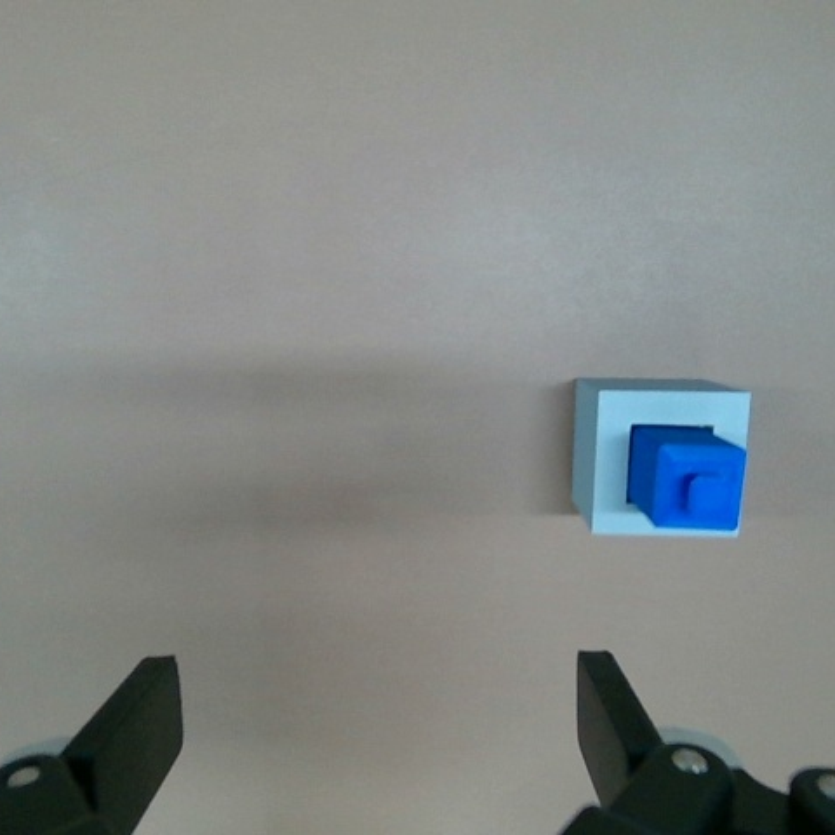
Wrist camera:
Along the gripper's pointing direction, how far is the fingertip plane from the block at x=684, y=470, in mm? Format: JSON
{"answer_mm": 200}

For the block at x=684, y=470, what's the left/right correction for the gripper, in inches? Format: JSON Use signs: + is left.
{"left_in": -5.7}

